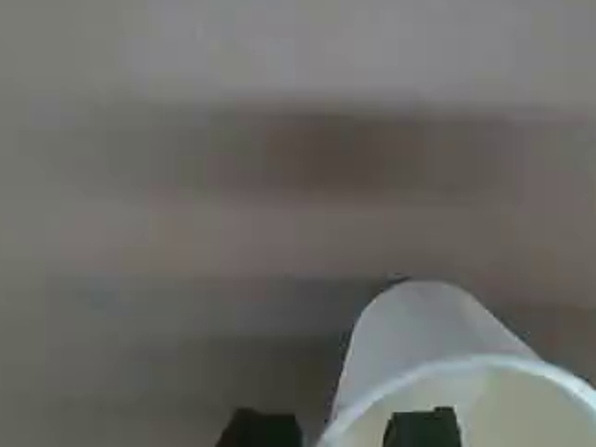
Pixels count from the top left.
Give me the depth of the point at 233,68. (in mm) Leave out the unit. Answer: 240
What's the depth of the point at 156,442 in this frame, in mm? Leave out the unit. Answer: 265
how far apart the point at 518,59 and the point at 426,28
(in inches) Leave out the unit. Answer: 1.3
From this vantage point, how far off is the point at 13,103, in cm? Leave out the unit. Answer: 24.8
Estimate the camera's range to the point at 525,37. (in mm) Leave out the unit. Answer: 231
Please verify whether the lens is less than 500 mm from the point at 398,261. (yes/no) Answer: yes
